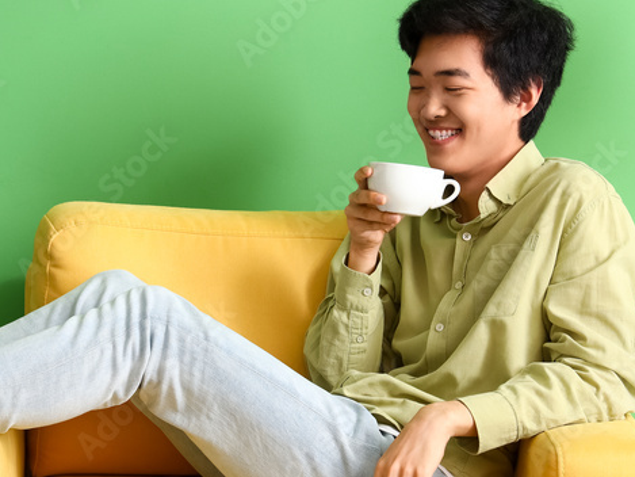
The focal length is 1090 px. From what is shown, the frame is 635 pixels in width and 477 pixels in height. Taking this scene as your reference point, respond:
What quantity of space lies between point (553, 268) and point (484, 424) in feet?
1.05

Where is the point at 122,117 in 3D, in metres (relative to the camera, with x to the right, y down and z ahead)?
(-0.39, -0.24, 2.17)

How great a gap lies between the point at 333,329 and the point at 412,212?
0.28m

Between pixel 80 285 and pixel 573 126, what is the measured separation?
1.05 meters

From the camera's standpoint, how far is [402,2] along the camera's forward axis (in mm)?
2200

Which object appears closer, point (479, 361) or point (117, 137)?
point (479, 361)

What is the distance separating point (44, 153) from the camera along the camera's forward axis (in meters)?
2.15

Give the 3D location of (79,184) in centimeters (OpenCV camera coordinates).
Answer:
(-48, -11, 217)

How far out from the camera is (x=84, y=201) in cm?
205

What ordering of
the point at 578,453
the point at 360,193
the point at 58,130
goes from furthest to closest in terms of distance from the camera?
the point at 58,130
the point at 360,193
the point at 578,453

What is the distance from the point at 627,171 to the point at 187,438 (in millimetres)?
1043

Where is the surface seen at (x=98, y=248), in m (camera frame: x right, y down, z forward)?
(-0.38, 0.02, 1.89)

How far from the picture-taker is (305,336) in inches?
76.2

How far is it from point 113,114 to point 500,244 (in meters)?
0.84

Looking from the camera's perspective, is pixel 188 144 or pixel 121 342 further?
pixel 188 144

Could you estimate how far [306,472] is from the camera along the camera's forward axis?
5.11ft

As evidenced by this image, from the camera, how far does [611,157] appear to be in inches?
86.6

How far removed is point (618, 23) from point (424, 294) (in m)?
0.73

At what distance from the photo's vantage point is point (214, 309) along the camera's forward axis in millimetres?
1933

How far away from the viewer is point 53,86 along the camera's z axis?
2.14m

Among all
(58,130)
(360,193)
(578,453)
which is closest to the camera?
(578,453)

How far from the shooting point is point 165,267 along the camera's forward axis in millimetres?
1923

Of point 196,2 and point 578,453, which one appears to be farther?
point 196,2
